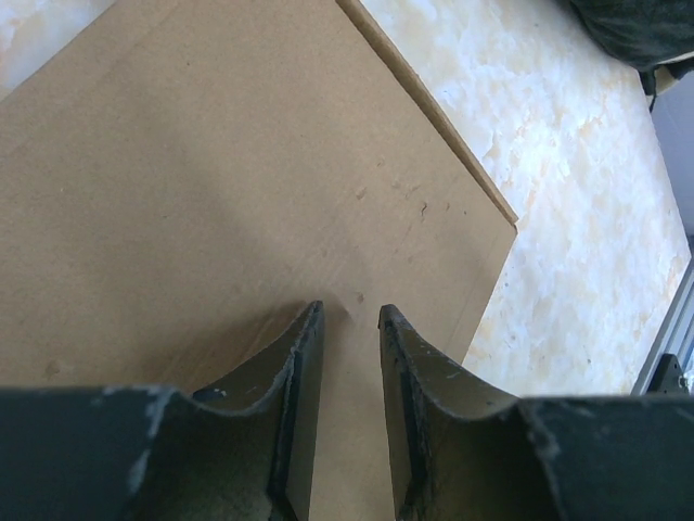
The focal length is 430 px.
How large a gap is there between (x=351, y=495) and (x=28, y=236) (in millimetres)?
142

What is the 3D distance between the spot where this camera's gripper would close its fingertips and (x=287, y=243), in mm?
40

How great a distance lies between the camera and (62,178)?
4.90 inches

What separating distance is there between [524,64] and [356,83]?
0.196 m

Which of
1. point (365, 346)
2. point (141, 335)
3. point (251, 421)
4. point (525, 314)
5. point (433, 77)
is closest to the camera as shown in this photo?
point (251, 421)

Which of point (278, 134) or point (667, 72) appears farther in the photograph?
point (667, 72)

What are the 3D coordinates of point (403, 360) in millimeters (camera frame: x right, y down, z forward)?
(12, 23, 97)

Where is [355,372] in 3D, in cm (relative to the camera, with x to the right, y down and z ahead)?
(0.1, 4.5, 17.1)

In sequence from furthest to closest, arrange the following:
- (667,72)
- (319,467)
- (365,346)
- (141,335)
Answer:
(667,72) > (365,346) > (319,467) > (141,335)

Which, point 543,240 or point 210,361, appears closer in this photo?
point 210,361

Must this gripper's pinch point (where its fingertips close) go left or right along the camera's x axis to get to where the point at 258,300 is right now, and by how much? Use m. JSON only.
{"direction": "left", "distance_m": 0.035}

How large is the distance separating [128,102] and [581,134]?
37.7cm

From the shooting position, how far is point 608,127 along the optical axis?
1.356ft

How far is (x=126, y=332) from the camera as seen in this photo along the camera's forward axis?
127 mm

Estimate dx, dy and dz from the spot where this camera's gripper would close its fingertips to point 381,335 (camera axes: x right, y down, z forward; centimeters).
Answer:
(0.9, 0.7, -0.1)

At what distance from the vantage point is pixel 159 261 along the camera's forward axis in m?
0.136

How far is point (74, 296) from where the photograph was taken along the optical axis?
0.400ft

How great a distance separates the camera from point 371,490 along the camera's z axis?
0.558 ft

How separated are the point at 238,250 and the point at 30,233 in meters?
0.061

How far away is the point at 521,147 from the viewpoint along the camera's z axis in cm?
32.6

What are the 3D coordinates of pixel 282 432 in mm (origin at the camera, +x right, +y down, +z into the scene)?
(-12, 30, 74)

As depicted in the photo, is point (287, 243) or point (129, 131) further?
point (287, 243)

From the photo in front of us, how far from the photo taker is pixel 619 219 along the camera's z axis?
0.422 metres

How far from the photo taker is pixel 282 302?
16.0 cm

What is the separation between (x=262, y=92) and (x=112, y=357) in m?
0.111

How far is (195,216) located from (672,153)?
59.6 cm

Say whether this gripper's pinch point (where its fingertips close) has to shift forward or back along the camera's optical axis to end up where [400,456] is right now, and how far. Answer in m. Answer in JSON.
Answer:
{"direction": "back", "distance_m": 0.061}
